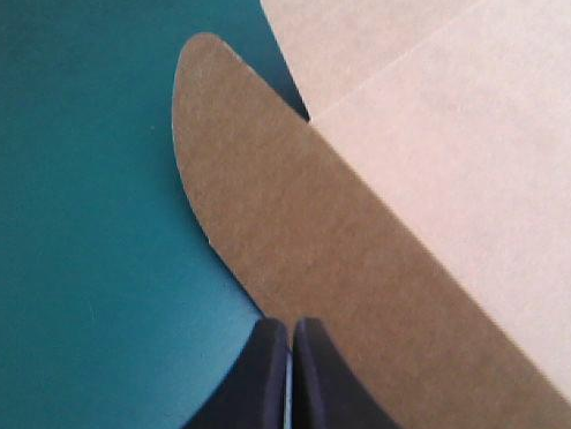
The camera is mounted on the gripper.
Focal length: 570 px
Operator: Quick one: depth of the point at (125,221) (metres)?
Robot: About 0.365 metres.
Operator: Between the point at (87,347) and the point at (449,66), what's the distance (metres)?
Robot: About 0.258 metres.
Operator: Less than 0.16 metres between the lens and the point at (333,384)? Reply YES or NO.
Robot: YES.
